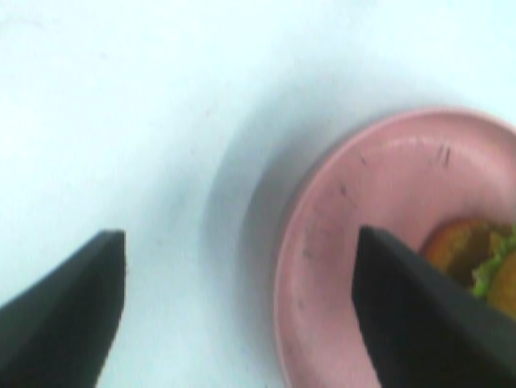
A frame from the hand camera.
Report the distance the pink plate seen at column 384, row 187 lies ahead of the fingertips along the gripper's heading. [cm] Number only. 14.0
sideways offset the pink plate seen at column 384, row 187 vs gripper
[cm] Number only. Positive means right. 8.4
